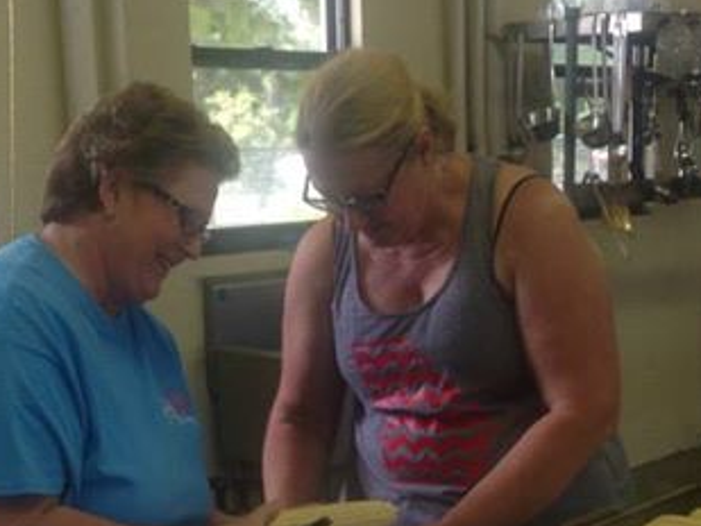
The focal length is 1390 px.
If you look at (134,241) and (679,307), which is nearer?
(134,241)

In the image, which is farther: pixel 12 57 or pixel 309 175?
pixel 12 57

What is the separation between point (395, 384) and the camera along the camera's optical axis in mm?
2041

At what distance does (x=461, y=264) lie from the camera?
197cm

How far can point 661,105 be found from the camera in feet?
17.9

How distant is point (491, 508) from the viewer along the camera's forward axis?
1852 mm

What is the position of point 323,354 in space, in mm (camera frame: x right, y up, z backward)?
(-43, -144, -2179)

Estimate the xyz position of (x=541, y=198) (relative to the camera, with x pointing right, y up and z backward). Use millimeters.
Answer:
(270, 90, -1997)

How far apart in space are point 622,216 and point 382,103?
354cm

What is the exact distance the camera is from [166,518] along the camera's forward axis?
1.68 meters

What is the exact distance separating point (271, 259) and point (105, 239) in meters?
2.77

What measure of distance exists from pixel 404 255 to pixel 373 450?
11.9 inches

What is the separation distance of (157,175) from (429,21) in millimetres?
3458

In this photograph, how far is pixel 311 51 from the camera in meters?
4.65

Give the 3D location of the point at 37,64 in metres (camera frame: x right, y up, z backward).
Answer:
(-0.84, 0.53, -3.77)

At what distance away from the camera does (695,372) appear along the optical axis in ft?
21.0

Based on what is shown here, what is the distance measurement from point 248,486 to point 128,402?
8.29 feet

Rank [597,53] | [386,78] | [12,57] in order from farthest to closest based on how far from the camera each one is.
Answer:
[597,53]
[12,57]
[386,78]

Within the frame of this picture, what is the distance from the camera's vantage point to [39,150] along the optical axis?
12.4ft

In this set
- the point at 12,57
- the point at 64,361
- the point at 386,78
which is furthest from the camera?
the point at 12,57

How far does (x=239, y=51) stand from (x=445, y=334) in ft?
8.48

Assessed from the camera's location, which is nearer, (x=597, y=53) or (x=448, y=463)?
(x=448, y=463)

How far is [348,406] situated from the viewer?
222cm
